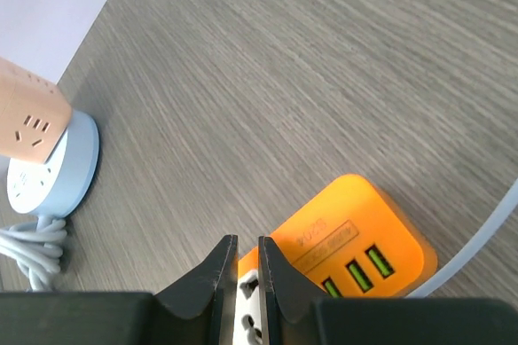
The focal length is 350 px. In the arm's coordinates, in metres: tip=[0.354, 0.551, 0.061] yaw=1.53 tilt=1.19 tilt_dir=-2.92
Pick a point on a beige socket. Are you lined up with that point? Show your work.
Beige socket: at (19, 113)
Where the gripper would land if it went straight down: (288, 253)
Error right in the picture ~ -0.175 m
Error up in the picture ~ 0.101 m
Picture right, in the arm's axes = (cos(yaw), sin(yaw)) = (cos(1.53), sin(1.53)) = (0.041, 0.999)
Picture up, in the arm's axes = (-sin(yaw), cos(yaw)) = (-0.999, 0.041)
Move = error right * picture right + error up * picture up = -0.175 * (0.041, 0.999) + 0.101 * (-0.999, 0.041) = (-0.108, -0.171) m
Goal = tip + move = (0.354, 0.551) + (-0.108, -0.171) = (0.246, 0.380) m
Distance to move = sqrt((-0.108)**2 + (-0.171)**2) = 0.202 m
Lined up (within 0.02 m)? 0.202 >= 0.02, so no
